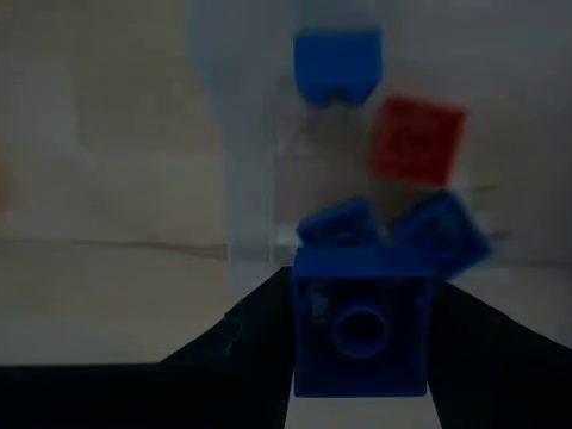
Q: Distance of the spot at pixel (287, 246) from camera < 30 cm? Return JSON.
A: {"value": true}
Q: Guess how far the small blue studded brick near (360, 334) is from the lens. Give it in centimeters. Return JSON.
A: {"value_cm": 8.7}
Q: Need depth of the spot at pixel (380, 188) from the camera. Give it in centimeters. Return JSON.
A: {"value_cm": 18.4}
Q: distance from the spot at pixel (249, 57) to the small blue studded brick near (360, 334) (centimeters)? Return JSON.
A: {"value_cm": 13.8}
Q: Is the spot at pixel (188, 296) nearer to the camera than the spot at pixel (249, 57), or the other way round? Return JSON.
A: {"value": "spot at pixel (249, 57)"}
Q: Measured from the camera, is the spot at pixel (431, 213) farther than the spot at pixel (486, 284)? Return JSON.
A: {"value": false}
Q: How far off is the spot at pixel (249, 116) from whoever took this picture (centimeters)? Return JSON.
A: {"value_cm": 18.4}
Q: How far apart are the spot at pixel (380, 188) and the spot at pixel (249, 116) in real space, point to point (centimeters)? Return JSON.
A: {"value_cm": 7.1}
